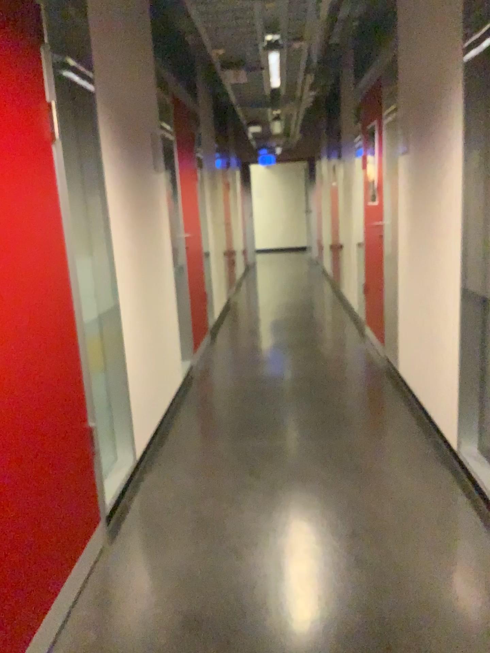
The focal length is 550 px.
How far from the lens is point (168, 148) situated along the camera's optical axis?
390 cm

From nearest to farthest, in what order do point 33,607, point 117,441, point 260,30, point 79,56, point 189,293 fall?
point 33,607 < point 79,56 < point 117,441 < point 260,30 < point 189,293

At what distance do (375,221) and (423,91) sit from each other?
171 cm

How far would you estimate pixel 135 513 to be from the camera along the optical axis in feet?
7.64

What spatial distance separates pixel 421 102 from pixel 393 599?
7.47 feet

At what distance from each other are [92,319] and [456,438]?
1719 millimetres

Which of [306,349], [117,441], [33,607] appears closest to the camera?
[33,607]

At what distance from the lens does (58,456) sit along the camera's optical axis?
1759 mm

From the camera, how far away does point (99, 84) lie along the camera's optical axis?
95.0 inches

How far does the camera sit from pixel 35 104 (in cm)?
172

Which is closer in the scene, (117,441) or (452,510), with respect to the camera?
(452,510)

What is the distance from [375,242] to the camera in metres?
4.44

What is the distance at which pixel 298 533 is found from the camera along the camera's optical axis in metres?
2.11

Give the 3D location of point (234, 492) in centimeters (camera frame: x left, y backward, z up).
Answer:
(4, -244, -77)

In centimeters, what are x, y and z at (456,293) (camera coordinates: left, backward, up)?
(-89, -231, 11)

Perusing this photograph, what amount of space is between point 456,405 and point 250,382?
1714mm

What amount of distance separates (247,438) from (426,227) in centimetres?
145

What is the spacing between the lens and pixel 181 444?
2.98 meters

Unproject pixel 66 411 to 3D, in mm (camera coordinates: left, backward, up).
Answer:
(594, -1844, -306)

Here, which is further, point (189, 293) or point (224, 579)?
point (189, 293)

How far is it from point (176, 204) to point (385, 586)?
120 inches

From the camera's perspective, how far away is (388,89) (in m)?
3.69

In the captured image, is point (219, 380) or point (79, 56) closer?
point (79, 56)
